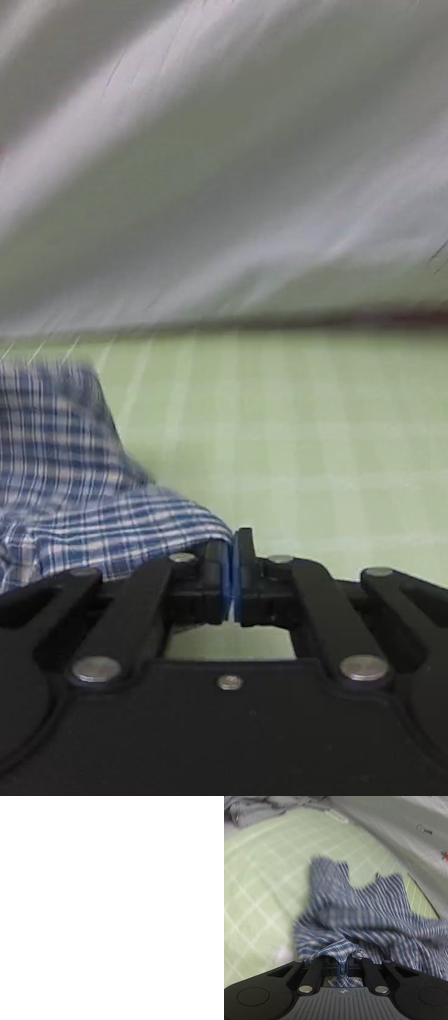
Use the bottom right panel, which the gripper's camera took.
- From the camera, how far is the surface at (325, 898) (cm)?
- 18.6 cm
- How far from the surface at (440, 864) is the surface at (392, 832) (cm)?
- 18.6 cm
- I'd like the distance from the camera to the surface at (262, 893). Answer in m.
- 0.175 m
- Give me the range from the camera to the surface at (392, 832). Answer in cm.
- 33.6 cm
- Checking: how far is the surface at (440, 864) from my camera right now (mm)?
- 300 mm
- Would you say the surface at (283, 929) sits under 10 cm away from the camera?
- no
